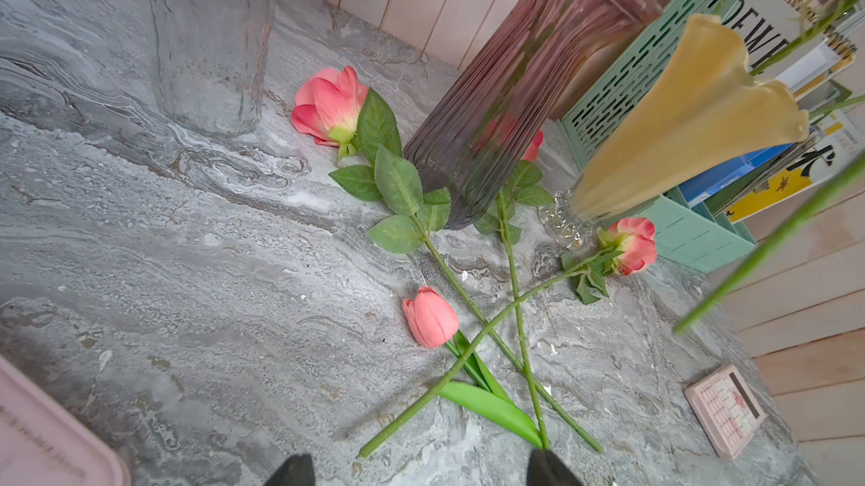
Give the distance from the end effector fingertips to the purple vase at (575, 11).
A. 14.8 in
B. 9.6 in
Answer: B. 9.6 in
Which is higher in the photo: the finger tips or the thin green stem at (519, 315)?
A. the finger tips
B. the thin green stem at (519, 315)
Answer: B. the thin green stem at (519, 315)
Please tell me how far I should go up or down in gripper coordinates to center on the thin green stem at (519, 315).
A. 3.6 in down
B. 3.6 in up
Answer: A. 3.6 in down
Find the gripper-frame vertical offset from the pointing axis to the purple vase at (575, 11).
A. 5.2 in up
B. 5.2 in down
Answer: A. 5.2 in up
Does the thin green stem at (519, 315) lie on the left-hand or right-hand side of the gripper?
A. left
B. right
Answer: B. right
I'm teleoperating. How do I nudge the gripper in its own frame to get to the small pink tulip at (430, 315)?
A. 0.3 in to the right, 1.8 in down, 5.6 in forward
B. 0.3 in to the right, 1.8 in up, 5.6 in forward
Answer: A. 0.3 in to the right, 1.8 in down, 5.6 in forward
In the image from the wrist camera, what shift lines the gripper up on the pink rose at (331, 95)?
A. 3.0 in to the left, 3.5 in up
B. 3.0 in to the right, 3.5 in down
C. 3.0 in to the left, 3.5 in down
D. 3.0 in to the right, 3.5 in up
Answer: A. 3.0 in to the left, 3.5 in up
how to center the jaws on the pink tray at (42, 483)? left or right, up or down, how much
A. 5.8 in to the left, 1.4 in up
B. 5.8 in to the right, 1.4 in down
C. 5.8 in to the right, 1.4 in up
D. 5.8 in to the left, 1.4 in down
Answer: D. 5.8 in to the left, 1.4 in down
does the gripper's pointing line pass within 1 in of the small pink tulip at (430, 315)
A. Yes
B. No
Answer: B. No
